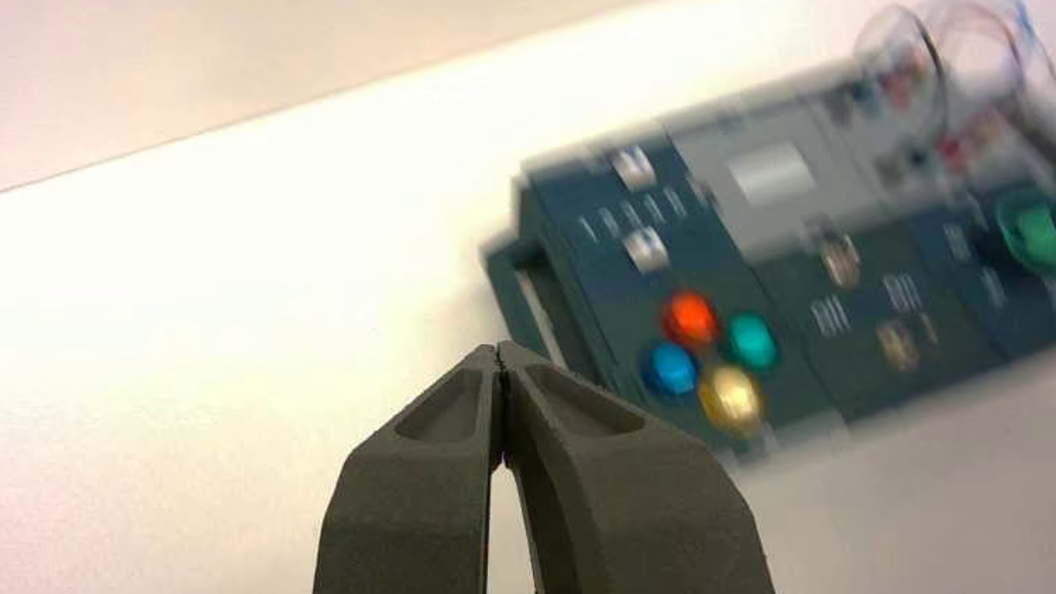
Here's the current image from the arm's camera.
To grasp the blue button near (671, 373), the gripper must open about 2.5 cm.
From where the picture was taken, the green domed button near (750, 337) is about 33.4 cm away.
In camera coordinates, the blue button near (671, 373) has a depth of 32.9 cm.
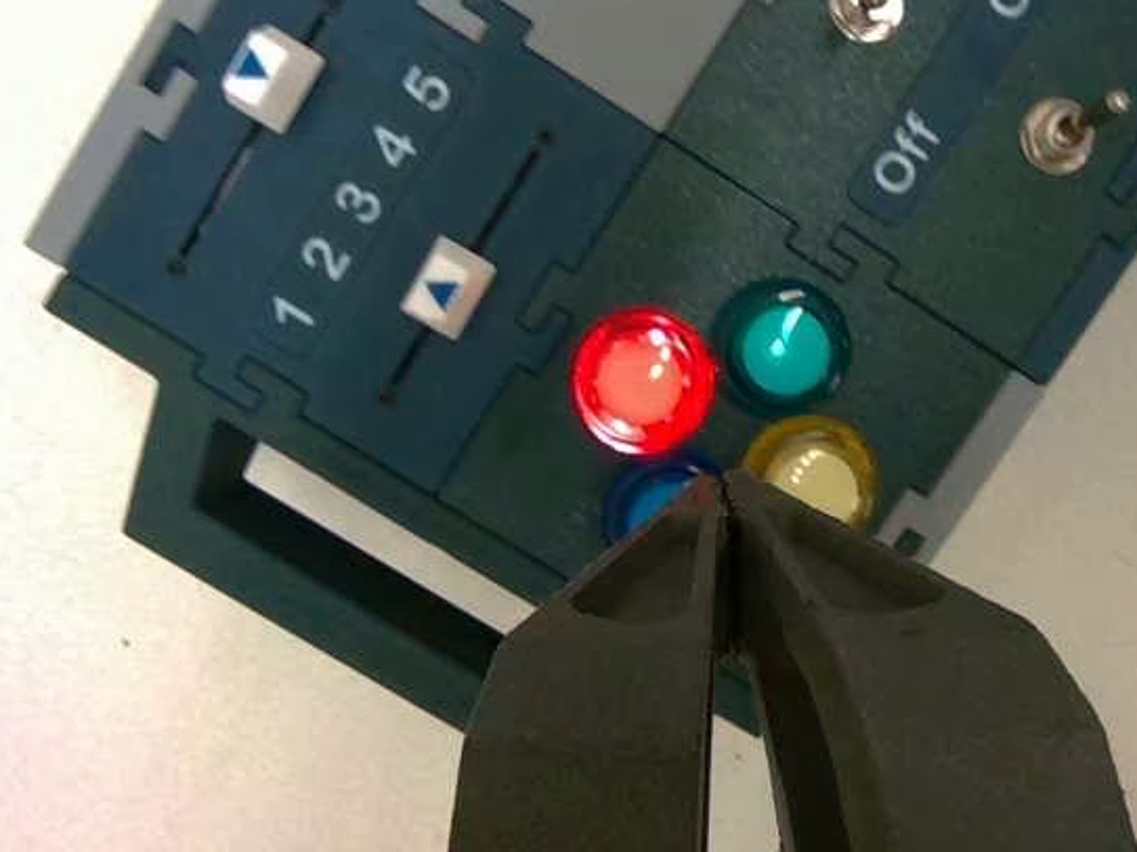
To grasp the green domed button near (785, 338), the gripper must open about 2.1 cm.
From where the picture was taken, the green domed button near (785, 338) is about 20.5 cm away.
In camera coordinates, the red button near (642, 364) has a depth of 20.6 cm.
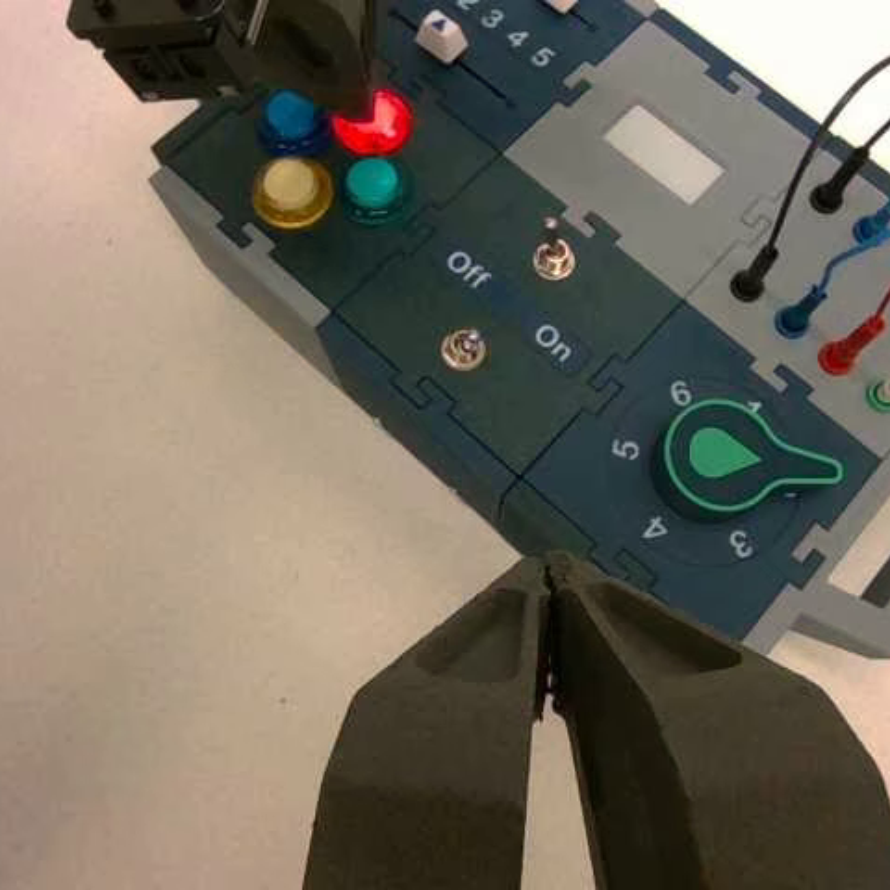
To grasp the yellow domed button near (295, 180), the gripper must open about 3.1 cm.
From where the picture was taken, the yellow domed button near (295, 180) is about 31.9 cm away.
